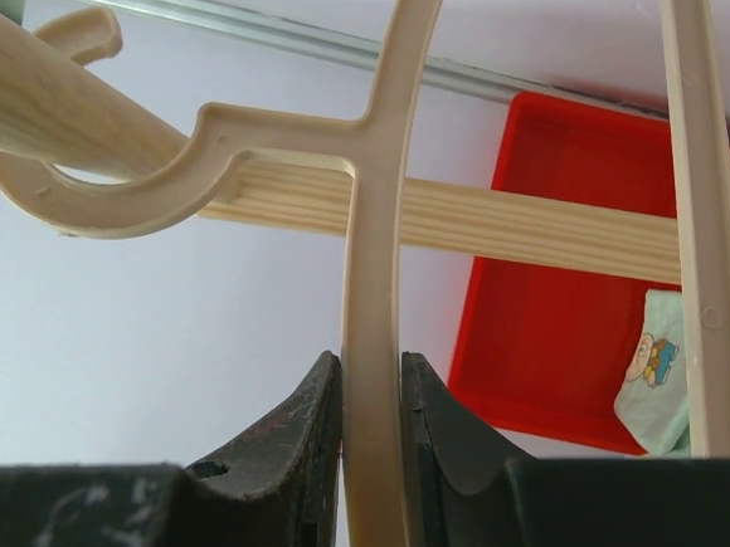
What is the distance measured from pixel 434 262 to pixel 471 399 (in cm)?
19.7

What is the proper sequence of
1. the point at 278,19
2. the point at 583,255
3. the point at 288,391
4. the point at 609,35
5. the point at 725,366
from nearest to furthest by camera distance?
the point at 725,366 → the point at 583,255 → the point at 609,35 → the point at 278,19 → the point at 288,391

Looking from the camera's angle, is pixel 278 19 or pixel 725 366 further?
pixel 278 19

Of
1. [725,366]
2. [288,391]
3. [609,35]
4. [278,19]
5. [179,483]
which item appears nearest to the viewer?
[179,483]

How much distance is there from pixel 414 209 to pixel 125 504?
0.352 m

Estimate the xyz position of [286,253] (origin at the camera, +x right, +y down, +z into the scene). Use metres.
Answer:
(-0.108, -0.027, 0.762)

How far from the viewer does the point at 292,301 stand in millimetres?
768

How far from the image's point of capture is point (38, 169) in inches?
5.98

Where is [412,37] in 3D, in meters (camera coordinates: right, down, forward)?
(0.013, -0.066, 0.152)

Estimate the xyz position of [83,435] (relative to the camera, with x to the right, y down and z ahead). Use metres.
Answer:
(-0.396, 0.230, 0.779)

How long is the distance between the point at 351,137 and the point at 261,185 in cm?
23.4

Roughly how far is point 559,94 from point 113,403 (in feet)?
2.451

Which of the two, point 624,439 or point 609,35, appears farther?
point 624,439

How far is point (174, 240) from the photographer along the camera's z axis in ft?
2.482

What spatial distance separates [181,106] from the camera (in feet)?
2.426

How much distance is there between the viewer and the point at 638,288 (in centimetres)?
75.5

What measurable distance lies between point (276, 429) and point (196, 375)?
2.395 ft

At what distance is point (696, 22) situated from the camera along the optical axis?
0.152 m

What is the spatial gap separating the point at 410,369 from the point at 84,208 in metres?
0.098

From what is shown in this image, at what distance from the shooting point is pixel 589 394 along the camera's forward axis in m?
0.767

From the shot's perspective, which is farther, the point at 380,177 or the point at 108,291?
the point at 108,291

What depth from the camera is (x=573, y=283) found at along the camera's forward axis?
2.466 feet

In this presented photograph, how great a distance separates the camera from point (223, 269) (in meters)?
0.762
